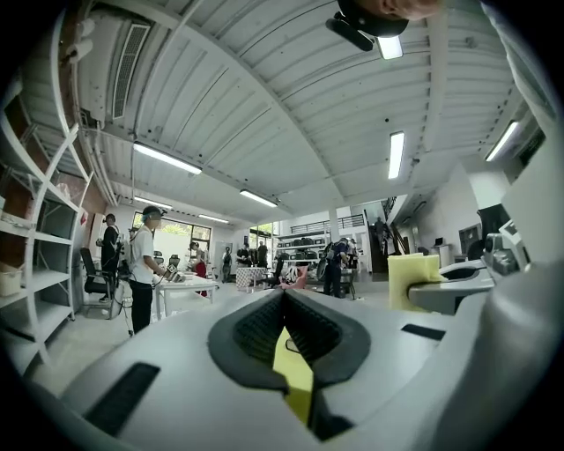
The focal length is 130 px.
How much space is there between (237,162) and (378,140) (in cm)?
256.6

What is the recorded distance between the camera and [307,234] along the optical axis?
4.03 meters

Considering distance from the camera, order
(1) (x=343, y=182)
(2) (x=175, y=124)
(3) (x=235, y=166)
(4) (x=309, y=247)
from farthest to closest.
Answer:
(4) (x=309, y=247) → (1) (x=343, y=182) → (3) (x=235, y=166) → (2) (x=175, y=124)

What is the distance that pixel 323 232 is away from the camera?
3.74 metres

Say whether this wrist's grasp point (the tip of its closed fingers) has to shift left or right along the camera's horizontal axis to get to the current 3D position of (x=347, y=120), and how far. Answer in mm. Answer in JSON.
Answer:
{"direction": "right", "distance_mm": 918}

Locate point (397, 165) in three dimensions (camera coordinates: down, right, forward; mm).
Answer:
(-987, 1927, 1661)

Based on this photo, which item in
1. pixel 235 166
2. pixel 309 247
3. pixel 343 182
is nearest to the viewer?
pixel 235 166

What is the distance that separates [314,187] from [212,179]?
2.39 metres

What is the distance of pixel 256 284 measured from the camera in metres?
4.46

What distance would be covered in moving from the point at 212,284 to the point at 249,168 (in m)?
2.21

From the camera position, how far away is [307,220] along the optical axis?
5.14m

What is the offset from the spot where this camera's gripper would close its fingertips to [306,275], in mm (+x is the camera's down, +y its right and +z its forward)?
(1264, 626, 3145)

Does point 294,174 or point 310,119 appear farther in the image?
point 294,174

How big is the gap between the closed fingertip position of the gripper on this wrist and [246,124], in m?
2.14

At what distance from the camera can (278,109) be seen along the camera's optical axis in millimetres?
1222

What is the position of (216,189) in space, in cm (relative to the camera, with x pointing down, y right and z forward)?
(-90.7, -170.6, 318.7)

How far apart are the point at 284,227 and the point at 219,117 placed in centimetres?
422.9

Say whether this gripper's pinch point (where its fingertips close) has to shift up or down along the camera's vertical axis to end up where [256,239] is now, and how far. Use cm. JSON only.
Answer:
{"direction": "down", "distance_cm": 49.7}

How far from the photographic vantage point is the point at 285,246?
14.042 feet

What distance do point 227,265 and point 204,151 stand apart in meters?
4.11

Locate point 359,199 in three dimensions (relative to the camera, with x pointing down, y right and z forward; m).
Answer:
(-0.744, 2.327, 3.559)

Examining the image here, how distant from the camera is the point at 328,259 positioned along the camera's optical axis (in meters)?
2.65

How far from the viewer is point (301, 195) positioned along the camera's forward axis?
3.75m

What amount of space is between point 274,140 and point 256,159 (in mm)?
573

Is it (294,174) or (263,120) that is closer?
(263,120)

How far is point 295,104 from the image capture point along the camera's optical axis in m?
1.30
